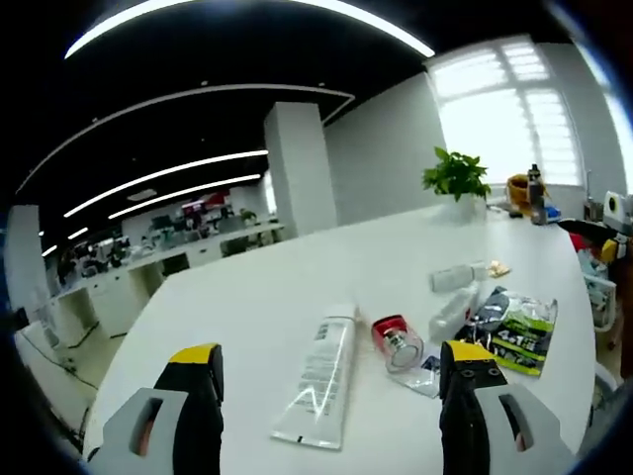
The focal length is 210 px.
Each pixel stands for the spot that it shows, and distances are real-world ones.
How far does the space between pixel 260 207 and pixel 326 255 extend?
4913 millimetres

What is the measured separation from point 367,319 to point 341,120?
4.032 metres

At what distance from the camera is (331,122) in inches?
143.65

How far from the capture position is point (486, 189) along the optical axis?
797 mm

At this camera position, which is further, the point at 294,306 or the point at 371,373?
the point at 294,306

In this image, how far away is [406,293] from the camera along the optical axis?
0.326m

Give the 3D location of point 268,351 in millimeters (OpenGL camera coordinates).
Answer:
(-74, -128, -237)

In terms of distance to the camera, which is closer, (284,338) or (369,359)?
(369,359)

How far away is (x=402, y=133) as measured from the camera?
8.090 feet

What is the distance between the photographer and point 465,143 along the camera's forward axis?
178.9 cm

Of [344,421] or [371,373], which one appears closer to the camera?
[344,421]

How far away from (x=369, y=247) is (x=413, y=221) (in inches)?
21.75

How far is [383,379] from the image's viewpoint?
0.551 ft

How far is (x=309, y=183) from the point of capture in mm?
2829

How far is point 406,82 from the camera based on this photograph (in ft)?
6.686

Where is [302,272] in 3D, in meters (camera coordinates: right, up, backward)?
(-0.064, -0.057, -0.535)

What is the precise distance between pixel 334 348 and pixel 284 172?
281.6 cm

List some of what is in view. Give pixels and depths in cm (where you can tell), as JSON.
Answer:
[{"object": "clear bottle", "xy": [452, 314]}, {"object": "red lid", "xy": [389, 326], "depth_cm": 20.2}, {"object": "potted plant", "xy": [458, 178], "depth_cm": 81.3}, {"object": "long white tube", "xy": [320, 373], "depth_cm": 17.0}, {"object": "white bench", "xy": [298, 276], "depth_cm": 50.8}, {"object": "small tan packet", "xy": [498, 269], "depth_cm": 30.2}]
